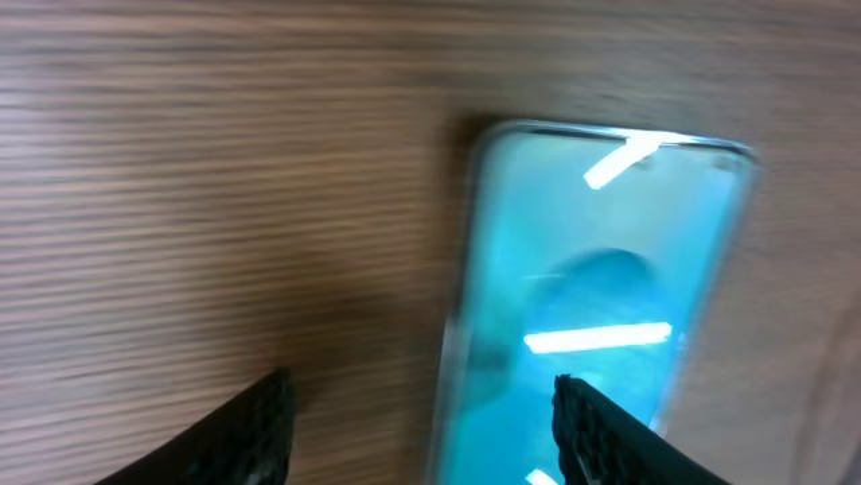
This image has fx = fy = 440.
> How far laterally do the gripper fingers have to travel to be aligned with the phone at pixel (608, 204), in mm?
41 mm right.
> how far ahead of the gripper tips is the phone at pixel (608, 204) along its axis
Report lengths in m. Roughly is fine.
0.02 m.
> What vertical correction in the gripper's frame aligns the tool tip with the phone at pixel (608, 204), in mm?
37 mm up.
